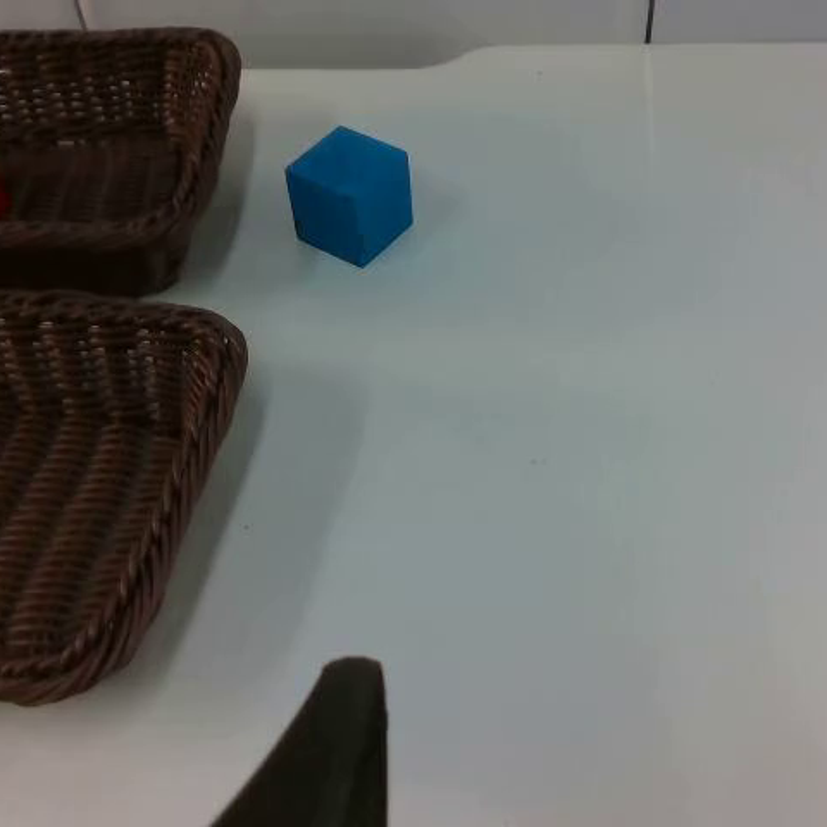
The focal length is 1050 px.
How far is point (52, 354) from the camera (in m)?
0.495
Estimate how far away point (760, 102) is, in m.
0.669
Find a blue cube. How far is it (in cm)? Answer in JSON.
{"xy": [350, 181], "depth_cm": 55.8}
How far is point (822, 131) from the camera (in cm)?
64.5
